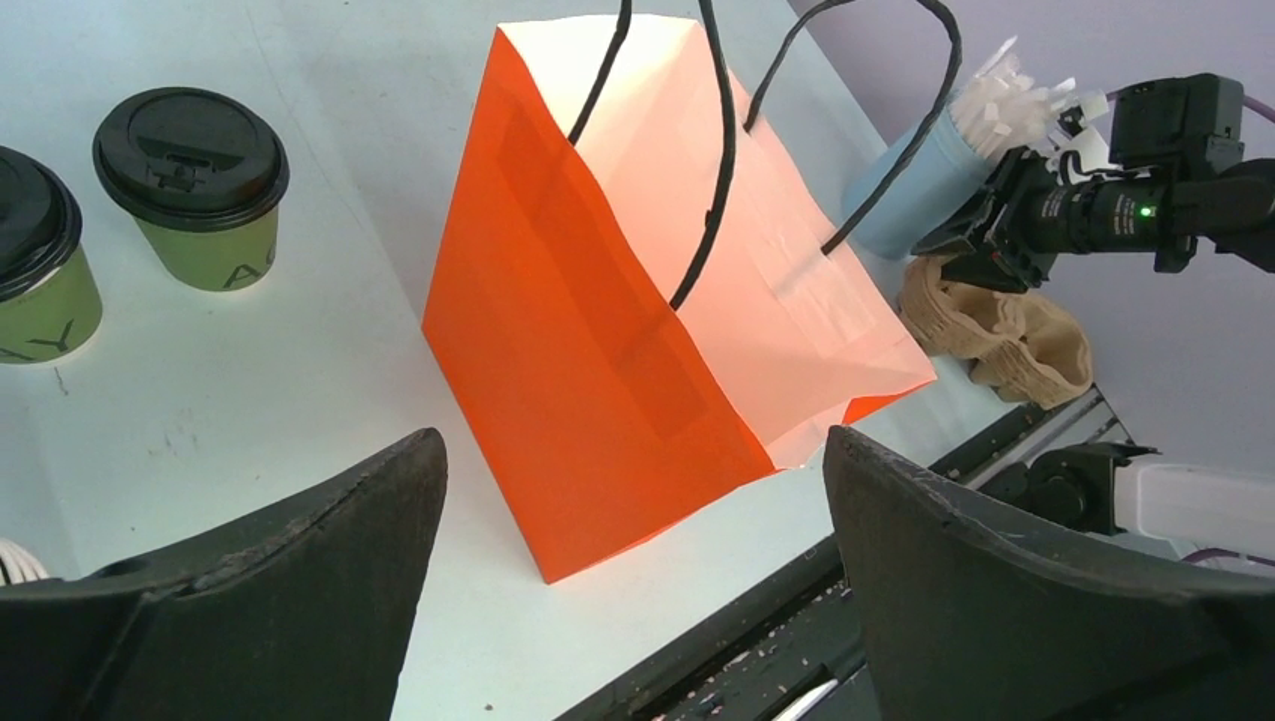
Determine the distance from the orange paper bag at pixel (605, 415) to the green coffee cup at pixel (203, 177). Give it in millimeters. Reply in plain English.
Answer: The actual distance between the orange paper bag at pixel (605, 415) and the green coffee cup at pixel (203, 177) is close to 252 mm.
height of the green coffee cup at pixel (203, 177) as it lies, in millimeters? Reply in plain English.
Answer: As it sits, the green coffee cup at pixel (203, 177) is 120 mm tall.
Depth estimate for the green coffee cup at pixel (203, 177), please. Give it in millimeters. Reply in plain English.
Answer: The green coffee cup at pixel (203, 177) is at a depth of 339 mm.
